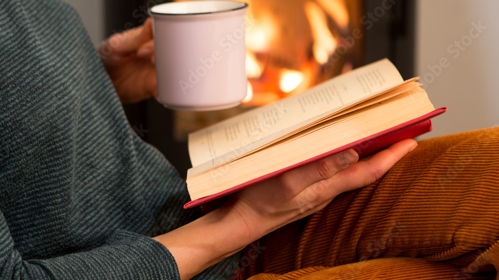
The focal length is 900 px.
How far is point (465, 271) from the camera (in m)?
0.60
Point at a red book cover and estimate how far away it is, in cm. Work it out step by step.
Location: (358, 146)
Opposite edges: (185, 205), (446, 109)
Size in pixels = sqrt((446 - 185)^2 + (205 - 109)^2) = 278 px
Physical size: about 20.0 cm
Distance from the camera = focal length * physical size / size in pixels = 900 * 20.0 / 278 = 64.7 cm
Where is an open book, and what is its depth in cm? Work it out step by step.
Location: (308, 129)
Opposite edges: (189, 170), (423, 90)
Size in pixels = sqrt((423 - 189)^2 + (170 - 90)^2) = 247 px
Physical size: about 17.3 cm
Distance from the camera = focal length * physical size / size in pixels = 900 * 17.3 / 247 = 63.0 cm
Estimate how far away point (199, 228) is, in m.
0.66
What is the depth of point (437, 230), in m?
0.61
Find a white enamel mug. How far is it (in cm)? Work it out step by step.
Location: (201, 54)
Opposite edges: (199, 1), (202, 109)
Size in pixels = sqrt((202 - 199)^2 + (109 - 1)^2) = 108 px
Physical size: about 8.8 cm
Distance from the camera = focal length * physical size / size in pixels = 900 * 8.8 / 108 = 73.3 cm
